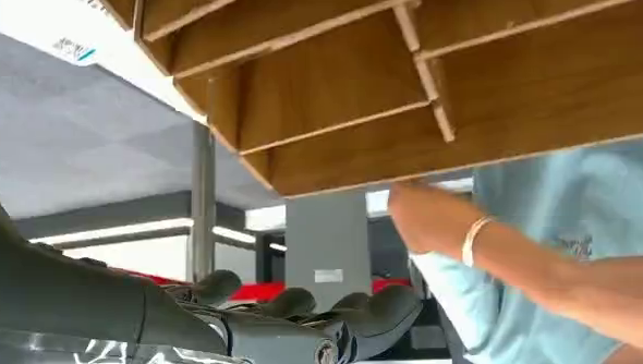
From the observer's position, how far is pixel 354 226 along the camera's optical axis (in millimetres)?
1146

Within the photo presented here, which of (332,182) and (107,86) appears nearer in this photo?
(332,182)

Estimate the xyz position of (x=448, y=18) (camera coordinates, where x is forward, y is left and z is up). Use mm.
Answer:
(178, -47, 60)

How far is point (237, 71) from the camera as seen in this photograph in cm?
24.8

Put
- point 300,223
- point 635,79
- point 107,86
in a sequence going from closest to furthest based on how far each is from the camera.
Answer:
point 635,79 → point 300,223 → point 107,86

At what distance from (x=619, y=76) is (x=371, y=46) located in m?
0.103

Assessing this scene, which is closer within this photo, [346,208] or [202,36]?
[202,36]

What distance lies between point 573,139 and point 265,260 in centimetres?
391.2

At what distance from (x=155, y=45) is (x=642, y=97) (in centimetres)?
19.9

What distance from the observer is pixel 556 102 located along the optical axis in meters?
0.210

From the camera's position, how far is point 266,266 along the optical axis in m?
4.017

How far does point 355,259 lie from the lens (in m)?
1.114

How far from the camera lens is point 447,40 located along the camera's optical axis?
0.575 ft

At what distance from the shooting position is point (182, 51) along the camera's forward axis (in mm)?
202

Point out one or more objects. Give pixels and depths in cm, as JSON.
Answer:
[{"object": "box", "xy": [481, 82], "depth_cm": 22.8}]

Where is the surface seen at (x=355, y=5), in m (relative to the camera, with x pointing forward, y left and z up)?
(0.168, -0.012, 0.062)

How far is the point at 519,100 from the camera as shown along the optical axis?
0.218 m

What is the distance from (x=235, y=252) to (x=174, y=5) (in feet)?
11.993
